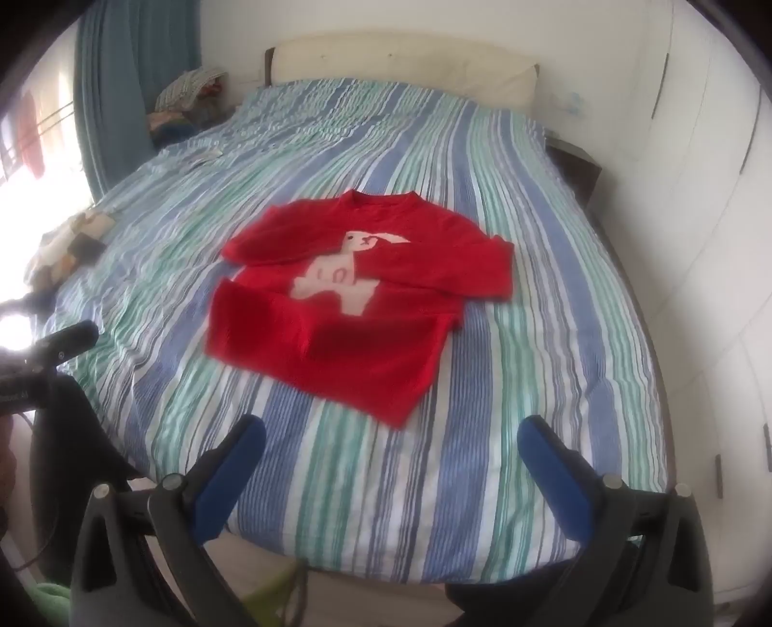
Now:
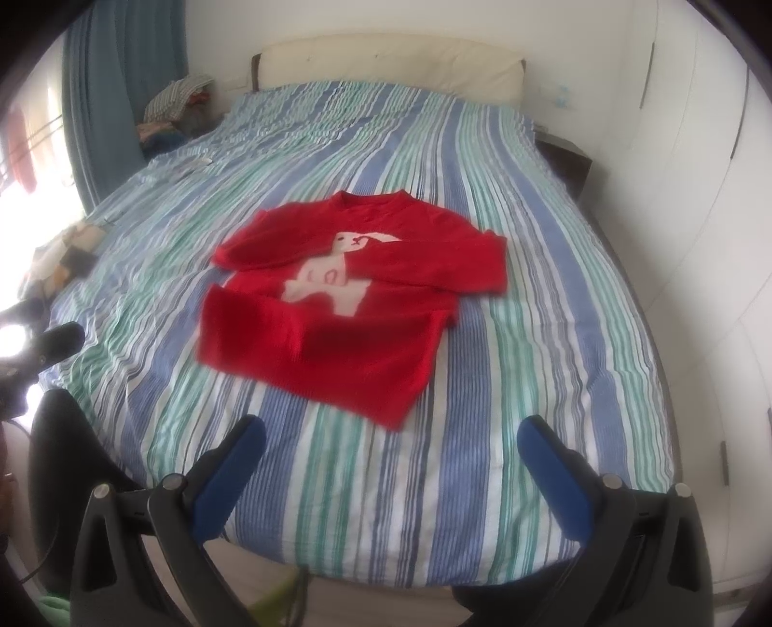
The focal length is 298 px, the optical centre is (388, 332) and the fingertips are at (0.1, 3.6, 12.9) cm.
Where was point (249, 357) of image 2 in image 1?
[257, 352]
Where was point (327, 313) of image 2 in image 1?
[335, 312]
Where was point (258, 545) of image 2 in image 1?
[259, 537]
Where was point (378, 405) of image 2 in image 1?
[382, 405]
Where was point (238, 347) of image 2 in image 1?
[246, 341]
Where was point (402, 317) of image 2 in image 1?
[408, 319]
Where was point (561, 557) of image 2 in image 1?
[553, 559]
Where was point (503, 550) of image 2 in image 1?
[496, 550]
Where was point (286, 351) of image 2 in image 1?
[294, 348]
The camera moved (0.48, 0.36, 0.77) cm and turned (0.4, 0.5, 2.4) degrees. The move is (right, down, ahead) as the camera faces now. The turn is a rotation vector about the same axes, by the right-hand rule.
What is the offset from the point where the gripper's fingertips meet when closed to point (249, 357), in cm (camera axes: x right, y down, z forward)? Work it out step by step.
In image 1: (257, 352)
Lens distortion: small
With the camera's turn undone = (257, 352) rotated by (-0.4, -0.5, -2.4) degrees = (255, 360)
Disparity in x = 255 - 249 = 6 px, too small to triangulate
Estimated depth ≈ 32.1 cm
Right of the camera ≈ -16.3 cm
Down from the camera ≈ 2.9 cm
From the fingertips = (right, down, depth) - fingertips = (-16.3, 2.9, 32.1) - (0.1, 3.6, 12.9) = (-16.4, -0.7, 19.2) cm
Between the fingers? no
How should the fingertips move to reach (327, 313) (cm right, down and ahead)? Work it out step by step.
In image 1: (335, 312)
Lens distortion: small
With the camera's turn undone = (335, 312) rotated by (-0.4, -0.5, -2.4) degrees = (332, 316)
Disparity in x = 332 - 327 = 5 px, too small to triangulate
Estimated depth ≈ 34.1 cm
Right of the camera = (x - centre x) × depth / focal length = (327 - 388) × 34.1 / 298 = -7.0 cm
Down from the camera = (y - centre y) × depth / focal length = (313 - 332) × 34.1 / 298 = -2.2 cm
From the fingertips = (right, down, depth) - fingertips = (-7.0, -2.2, 34.1) - (0.1, 3.6, 12.9) = (-7.1, -5.8, 21.2) cm
Between the fingers? no
